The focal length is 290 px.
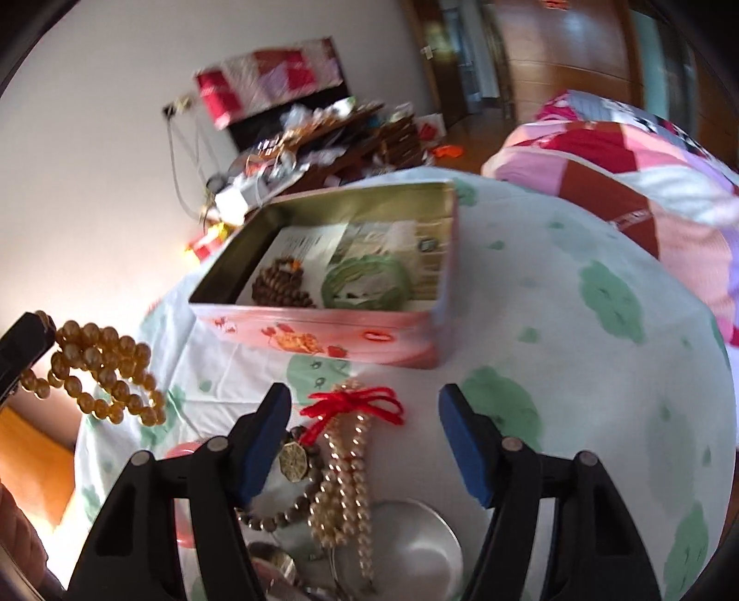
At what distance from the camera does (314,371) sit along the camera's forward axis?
7.14 inches

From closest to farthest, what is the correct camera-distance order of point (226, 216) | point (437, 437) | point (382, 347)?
point (437, 437) < point (382, 347) < point (226, 216)

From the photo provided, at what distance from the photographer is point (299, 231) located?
30.0 centimetres

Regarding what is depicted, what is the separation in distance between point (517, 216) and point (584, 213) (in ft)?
0.24

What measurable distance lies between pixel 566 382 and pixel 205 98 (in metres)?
1.55

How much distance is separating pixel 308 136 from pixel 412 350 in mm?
1313

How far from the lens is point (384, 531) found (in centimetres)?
10.5

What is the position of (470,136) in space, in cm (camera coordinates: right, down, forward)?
(108.0, -175.1, 220.8)

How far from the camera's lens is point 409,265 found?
0.721 ft

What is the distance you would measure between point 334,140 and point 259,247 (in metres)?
1.46

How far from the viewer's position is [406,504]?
111 millimetres

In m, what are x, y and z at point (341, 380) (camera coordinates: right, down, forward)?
(-0.012, 0.039, 0.171)

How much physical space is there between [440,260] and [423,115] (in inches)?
113.10

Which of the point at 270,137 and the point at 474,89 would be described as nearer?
the point at 270,137

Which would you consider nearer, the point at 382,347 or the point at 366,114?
the point at 382,347

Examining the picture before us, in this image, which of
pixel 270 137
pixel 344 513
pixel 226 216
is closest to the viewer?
pixel 344 513

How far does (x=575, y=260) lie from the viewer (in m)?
0.17

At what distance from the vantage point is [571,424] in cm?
10.5

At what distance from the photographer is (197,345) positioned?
0.761ft

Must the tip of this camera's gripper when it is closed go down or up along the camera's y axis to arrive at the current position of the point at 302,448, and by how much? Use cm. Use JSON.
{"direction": "down", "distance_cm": 3.3}

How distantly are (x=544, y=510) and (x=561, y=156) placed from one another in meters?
0.52

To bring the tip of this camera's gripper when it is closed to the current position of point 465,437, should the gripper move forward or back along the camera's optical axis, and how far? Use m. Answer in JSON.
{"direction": "back", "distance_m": 0.051}

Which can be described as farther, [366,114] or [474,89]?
[474,89]

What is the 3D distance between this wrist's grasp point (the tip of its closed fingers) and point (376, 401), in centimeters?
2.8

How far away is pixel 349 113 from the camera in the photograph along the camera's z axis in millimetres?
1220

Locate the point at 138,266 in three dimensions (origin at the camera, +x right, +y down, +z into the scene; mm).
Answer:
(-1123, -253, 1095)

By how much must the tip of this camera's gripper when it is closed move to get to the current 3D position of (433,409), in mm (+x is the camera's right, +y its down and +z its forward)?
(38, 13, 13)
